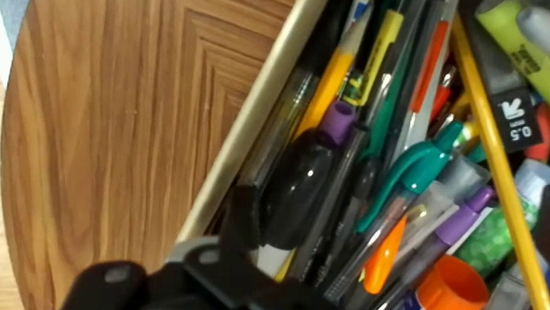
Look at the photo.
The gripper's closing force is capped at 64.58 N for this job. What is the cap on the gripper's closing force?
64.58 N

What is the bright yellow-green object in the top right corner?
A highlighter

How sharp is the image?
Somewhat soft and blurry

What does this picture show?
A container crammed with pens, pencils and markers sits on a wood-grain surface, with black gripper parts at the bottom edge.

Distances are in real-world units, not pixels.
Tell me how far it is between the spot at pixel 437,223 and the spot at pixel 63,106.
About 18.6 cm, straight-line.

